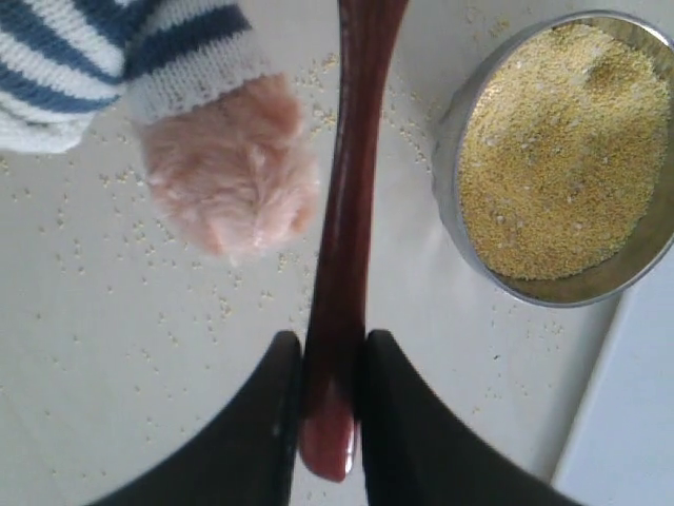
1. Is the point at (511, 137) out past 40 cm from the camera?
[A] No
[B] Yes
A
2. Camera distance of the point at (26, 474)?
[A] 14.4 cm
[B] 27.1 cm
B
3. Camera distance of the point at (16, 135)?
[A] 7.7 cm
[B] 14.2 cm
B
